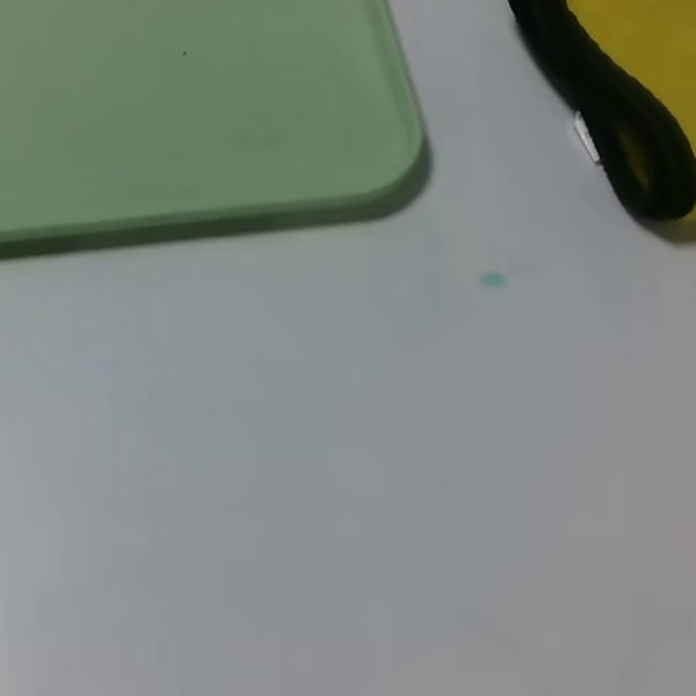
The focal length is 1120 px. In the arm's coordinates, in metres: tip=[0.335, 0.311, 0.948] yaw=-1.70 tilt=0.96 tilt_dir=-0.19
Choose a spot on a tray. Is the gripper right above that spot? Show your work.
Tray: at (71, 232)
Spot straight below the gripper: below the picture
Offset right in the picture: about -0.041 m
Offset up in the picture: about 0.186 m
Picture right, in the arm's axes = (cos(yaw), sin(yaw)) = (cos(-1.70), sin(-1.70)) = (-0.129, -0.992)
Picture up, in the arm's axes = (-sin(yaw), cos(yaw)) = (0.992, -0.129)
Move = offset right * picture right + offset up * picture up = -0.041 * (-0.129, -0.992) + 0.186 * (0.992, -0.129) = (0.190, 0.017) m
New position = tip + move = (0.335, 0.311) + (0.190, 0.017) = (0.525, 0.328) m
Distance to move = sqrt(0.190^2 + 0.017^2) = 0.191 m
Lined up (within 0.02 m)? 0.191 >= 0.02, so no
